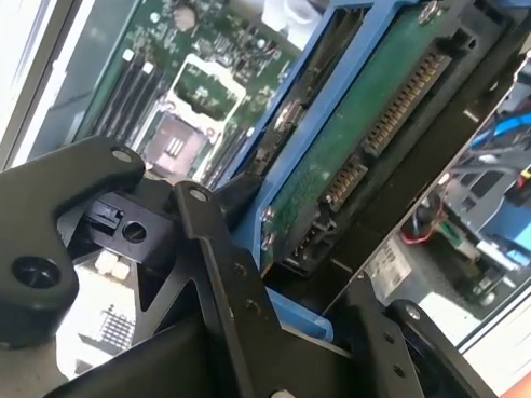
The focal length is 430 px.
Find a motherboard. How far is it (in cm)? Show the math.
Location: (195, 70)
Edges: (147, 166), (228, 8)
Apparent span = √((228 − 147)² + (166 − 8)²) = 178 px
Actual span ≈ 18.0 cm
Distance from the camera = focal length × actual span / apparent span = 430 × 18.0 / 178 = 43.5 cm
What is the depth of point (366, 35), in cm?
12.6
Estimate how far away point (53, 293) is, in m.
0.07
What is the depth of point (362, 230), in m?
0.11
